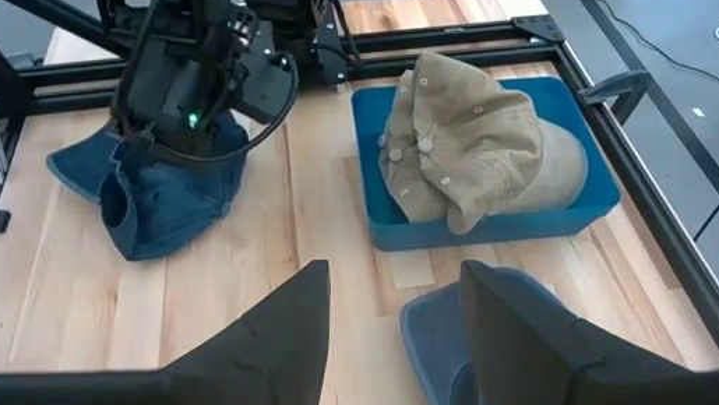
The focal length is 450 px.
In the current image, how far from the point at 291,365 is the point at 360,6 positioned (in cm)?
74.4

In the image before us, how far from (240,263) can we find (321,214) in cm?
10.3

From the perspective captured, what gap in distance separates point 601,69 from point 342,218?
6.247ft

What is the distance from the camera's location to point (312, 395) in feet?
0.269

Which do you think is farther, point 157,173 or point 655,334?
point 157,173

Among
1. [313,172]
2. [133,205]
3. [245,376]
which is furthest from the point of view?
[313,172]

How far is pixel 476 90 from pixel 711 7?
2551 mm

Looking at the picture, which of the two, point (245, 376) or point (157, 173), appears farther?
point (157, 173)

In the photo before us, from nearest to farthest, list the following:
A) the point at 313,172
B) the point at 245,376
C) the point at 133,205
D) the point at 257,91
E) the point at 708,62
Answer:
the point at 245,376 → the point at 257,91 → the point at 133,205 → the point at 313,172 → the point at 708,62

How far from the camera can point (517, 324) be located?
0.077 m

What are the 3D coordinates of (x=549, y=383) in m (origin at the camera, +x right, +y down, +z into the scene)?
(0.029, 0.027, 0.068)

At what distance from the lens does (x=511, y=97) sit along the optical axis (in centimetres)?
44.6

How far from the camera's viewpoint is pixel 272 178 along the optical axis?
0.540 m

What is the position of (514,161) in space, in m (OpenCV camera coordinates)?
(0.140, -0.037, 0.410)

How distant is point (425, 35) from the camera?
668 mm

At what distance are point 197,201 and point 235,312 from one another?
0.131 meters

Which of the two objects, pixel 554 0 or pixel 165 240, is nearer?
pixel 165 240

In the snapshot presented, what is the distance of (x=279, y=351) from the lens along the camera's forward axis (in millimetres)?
62

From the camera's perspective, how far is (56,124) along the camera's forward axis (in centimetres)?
58.5

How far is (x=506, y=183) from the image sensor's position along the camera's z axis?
1.329ft

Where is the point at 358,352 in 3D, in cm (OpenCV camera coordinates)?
(-0.1, 14.3, 42.9)

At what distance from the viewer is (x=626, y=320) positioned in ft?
1.473

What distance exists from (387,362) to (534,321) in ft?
1.226
